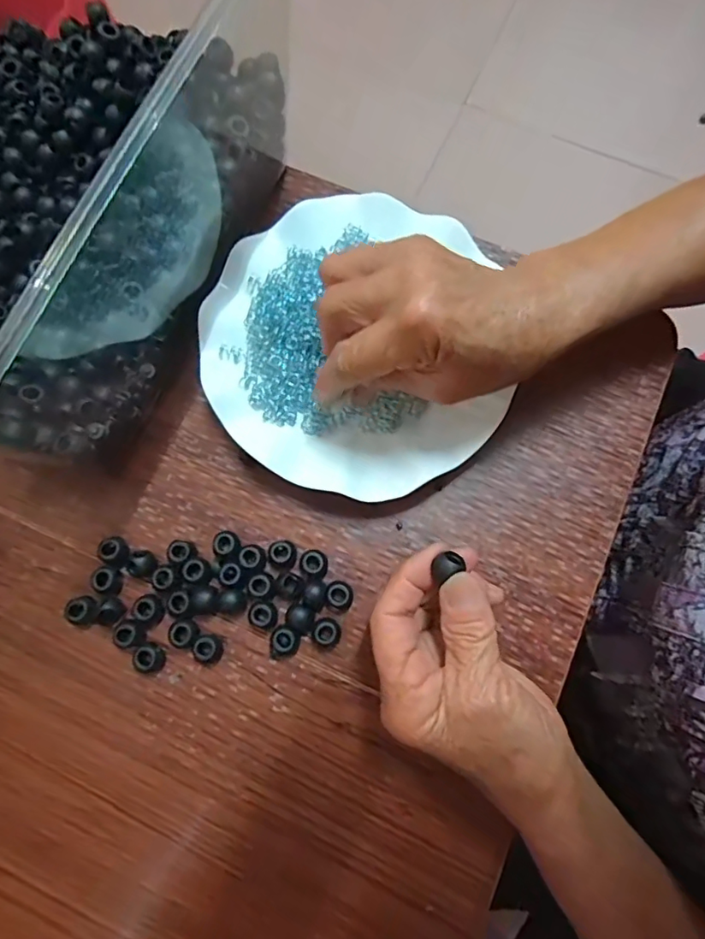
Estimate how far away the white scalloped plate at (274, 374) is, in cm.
31.1
